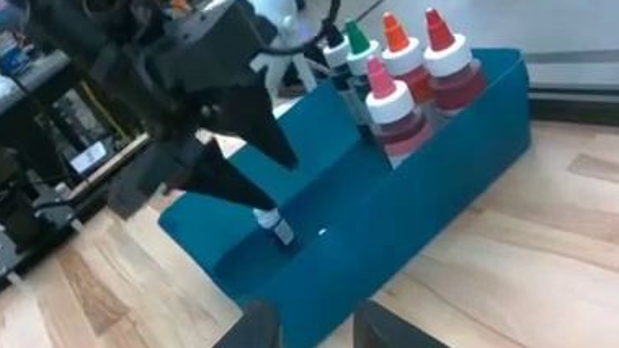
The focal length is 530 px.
max dimension of the small bottle at (454,69) (centimetres): 6
viewer distance to the small bottle at (454,69) (centimetres): 34
estimated width of the small bottle at (454,69) (centimetres): 3
